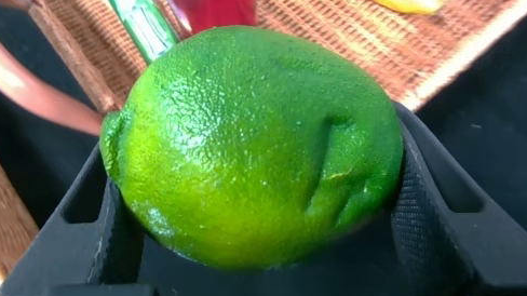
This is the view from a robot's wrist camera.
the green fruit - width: 62 millimeters
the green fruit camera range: 68 millimeters
